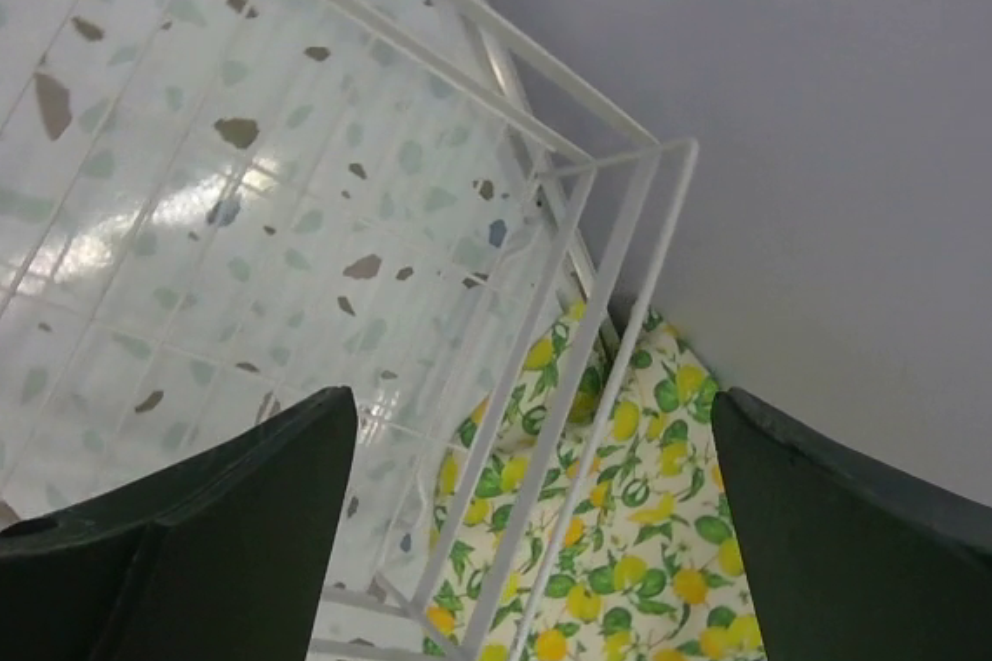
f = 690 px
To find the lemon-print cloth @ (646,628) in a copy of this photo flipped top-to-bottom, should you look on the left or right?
Right
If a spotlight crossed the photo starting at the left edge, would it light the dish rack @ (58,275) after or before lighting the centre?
Before
